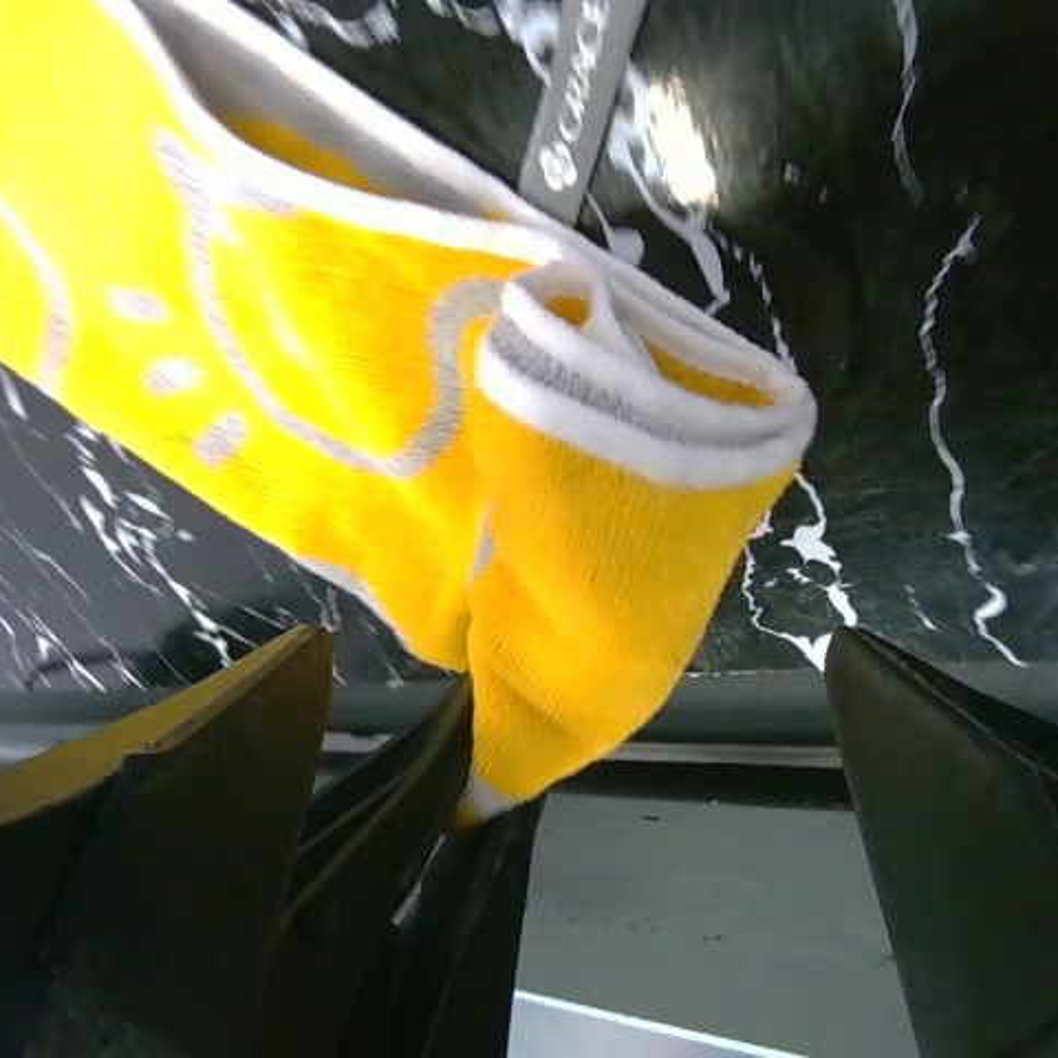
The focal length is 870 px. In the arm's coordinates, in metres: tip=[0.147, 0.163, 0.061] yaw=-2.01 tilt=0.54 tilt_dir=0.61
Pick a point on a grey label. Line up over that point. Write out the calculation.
Grey label: pixel (583, 78)
Spot straight below the gripper: (590, 635)
Gap right in the image ≈ -0.022 m
Gap up in the image ≈ 0.082 m
Image right, in the arm's axes = (cos(yaw), sin(yaw)) = (cos(-2.01), sin(-2.01)) = (-0.425, -0.905)
Image up, in the arm's axes = (-sin(yaw), cos(yaw)) = (0.905, -0.425)
Move = gap right * image right + gap up * image up = -0.022 * (-0.425, -0.905) + 0.082 * (0.905, -0.425) = (0.084, -0.015) m
Goal = tip + move = (0.147, 0.163) + (0.084, -0.015) = (0.231, 0.148) m
Length of the move = sqrt(0.084^2 + (-0.015)^2) = 0.085 m
Lined up to begin with (within 0.02 m)? 0.085 >= 0.02, so no
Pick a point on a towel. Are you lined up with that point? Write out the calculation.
Towel: pixel (318, 318)
Spot straight below the gripper: (590, 635)
Gap right in the image ≈ -0.078 m
Gap up in the image ≈ 0.036 m
Image right, in the arm's axes = (cos(yaw), sin(yaw)) = (cos(-2.01), sin(-2.01)) = (-0.425, -0.905)
Image up, in the arm's axes = (-sin(yaw), cos(yaw)) = (0.905, -0.425)
Move = gap right * image right + gap up * image up = -0.078 * (-0.425, -0.905) + 0.036 * (0.905, -0.425) = (0.066, 0.055) m
Goal = tip + move = (0.147, 0.163) + (0.066, 0.055) = (0.213, 0.218) m
Length of the move = sqrt(0.066^2 + 0.055^2) = 0.086 m
Lined up (within 0.02 m)? 0.086 >= 0.02, so no
